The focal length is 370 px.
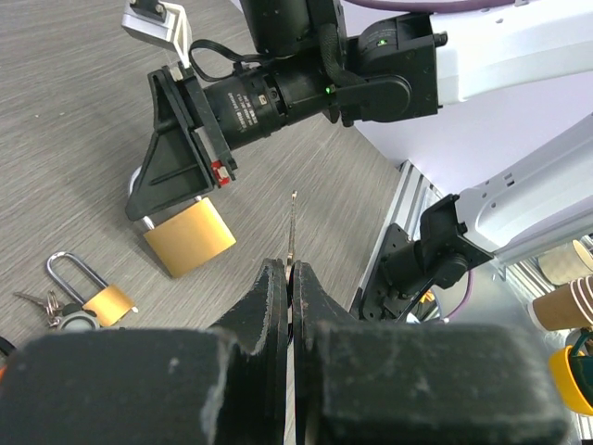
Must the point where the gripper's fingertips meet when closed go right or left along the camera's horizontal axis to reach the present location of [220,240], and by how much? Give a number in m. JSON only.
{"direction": "left", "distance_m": 0.065}

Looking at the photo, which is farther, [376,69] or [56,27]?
[56,27]

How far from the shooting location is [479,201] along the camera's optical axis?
0.39 meters

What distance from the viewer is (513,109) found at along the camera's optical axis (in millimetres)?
613

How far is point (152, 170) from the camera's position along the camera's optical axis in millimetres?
298

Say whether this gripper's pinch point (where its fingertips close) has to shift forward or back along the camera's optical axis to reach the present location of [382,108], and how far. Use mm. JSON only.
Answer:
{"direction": "forward", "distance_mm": 127}

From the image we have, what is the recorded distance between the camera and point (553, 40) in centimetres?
23.9

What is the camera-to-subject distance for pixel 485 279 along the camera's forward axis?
0.70m

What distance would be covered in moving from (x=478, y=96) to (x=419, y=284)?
1.213ft

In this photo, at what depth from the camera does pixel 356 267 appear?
494 millimetres

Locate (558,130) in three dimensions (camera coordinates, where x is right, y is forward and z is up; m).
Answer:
(0.439, 0.606, 0.159)

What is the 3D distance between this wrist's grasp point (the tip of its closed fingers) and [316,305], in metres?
0.06

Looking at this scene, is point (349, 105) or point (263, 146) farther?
point (263, 146)

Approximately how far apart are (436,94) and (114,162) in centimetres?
30.0

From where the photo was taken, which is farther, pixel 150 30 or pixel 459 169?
pixel 459 169

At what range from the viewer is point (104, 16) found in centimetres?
44.2

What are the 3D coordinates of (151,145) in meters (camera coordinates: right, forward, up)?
(-0.116, 0.289, 0.063)

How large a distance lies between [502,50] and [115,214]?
1.113 ft

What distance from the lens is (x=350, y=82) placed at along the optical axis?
26.9 centimetres

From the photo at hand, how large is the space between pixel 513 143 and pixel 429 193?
0.17 metres

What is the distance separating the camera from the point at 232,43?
575mm

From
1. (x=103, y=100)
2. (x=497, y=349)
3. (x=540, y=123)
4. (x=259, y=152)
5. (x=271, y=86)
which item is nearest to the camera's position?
(x=497, y=349)

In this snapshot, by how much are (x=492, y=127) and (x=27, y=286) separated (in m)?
0.70

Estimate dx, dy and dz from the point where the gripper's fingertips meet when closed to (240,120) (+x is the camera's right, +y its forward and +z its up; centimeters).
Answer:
(-4.2, 14.2, 10.1)

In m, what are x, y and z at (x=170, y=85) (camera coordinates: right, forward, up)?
(-0.095, 0.273, 0.105)

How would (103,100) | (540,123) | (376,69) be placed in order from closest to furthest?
(376,69) → (103,100) → (540,123)

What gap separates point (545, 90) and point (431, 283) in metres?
0.39
